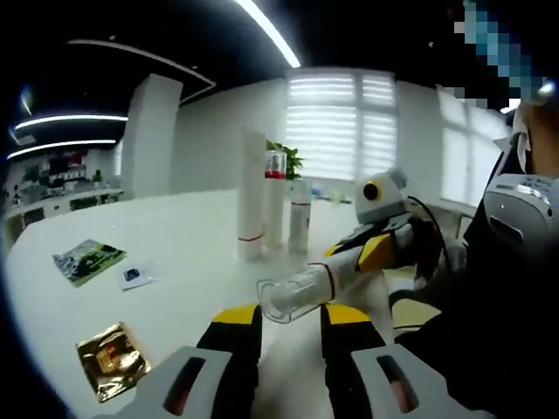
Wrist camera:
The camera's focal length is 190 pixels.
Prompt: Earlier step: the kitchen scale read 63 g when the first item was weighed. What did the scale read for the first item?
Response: 63 g

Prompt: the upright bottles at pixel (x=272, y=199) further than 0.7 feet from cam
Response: Yes

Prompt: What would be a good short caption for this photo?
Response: Robot grippers at work over a white table

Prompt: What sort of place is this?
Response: It looks like a bright, open office or lab with strip lights on a dark ceiling and blinds on the windows.

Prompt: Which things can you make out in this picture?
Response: There are gripper fingers, a clear open-ended tube, some upright containers, a few flat packets, a plant and another robotic gripper.

